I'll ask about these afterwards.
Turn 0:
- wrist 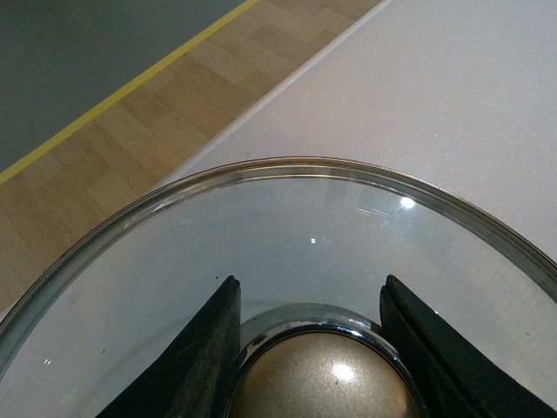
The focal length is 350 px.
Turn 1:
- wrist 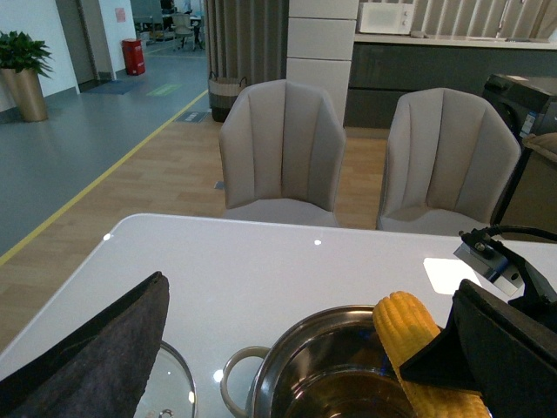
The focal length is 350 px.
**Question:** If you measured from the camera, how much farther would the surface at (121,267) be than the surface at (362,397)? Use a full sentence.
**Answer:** Depth-wise, the surface at (121,267) exceeds the surface at (362,397) by 27.2 centimetres.

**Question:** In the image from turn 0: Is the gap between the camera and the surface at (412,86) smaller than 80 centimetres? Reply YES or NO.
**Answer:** YES.

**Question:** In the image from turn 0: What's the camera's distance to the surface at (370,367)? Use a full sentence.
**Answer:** Judging by eye, the surface at (370,367) is 7.6 centimetres from the camera.

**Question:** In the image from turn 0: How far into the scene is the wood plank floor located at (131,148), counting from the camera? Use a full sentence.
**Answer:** Looking through the camera, the wood plank floor located at (131,148) is about 127.3 centimetres away.

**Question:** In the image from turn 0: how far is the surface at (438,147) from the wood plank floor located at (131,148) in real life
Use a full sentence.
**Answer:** The wood plank floor located at (131,148) and the surface at (438,147) sit about 121.0 centimetres from each other.

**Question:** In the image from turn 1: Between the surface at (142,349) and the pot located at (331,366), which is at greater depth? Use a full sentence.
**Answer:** When the surface at (142,349) and the pot located at (331,366) are compared by camera distance, the farther is the pot located at (331,366).

